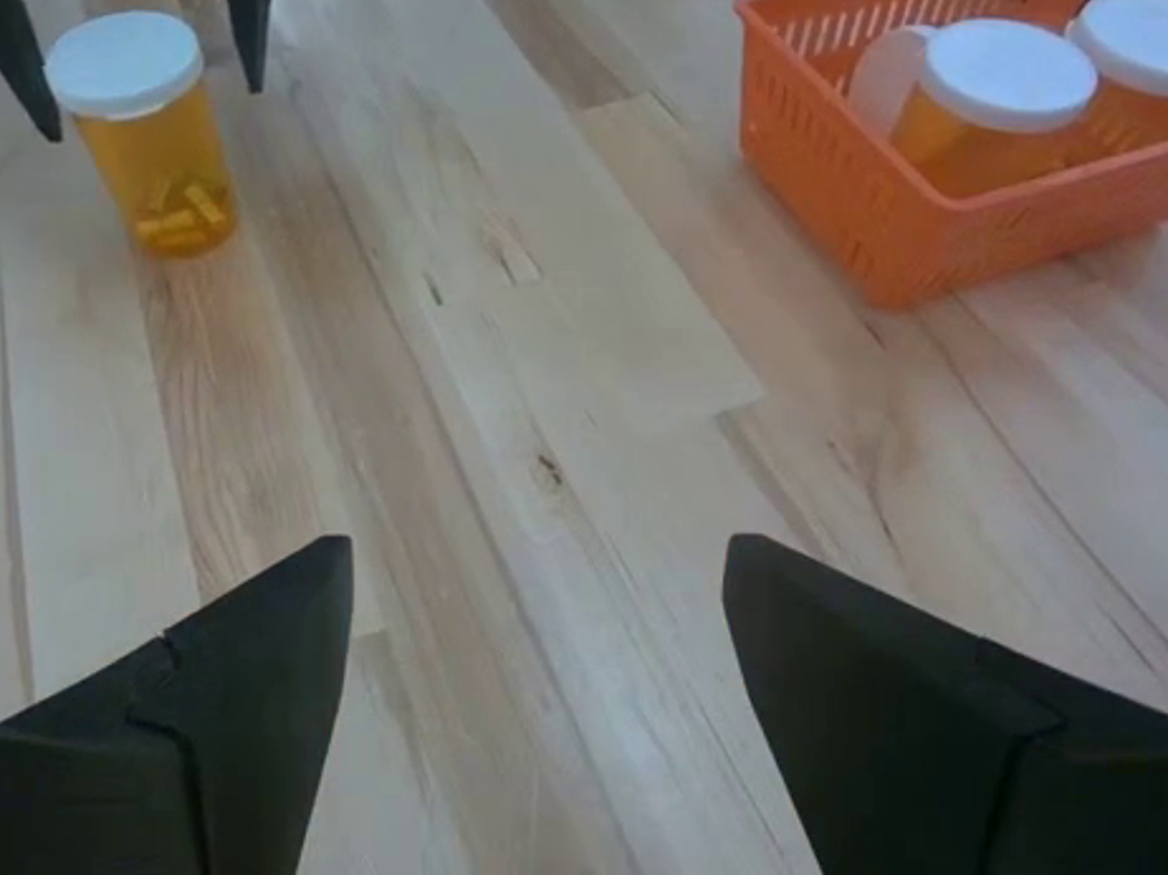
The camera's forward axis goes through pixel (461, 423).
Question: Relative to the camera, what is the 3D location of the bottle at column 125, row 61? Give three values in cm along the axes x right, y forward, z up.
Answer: (-9.8, 23.7, 10.6)

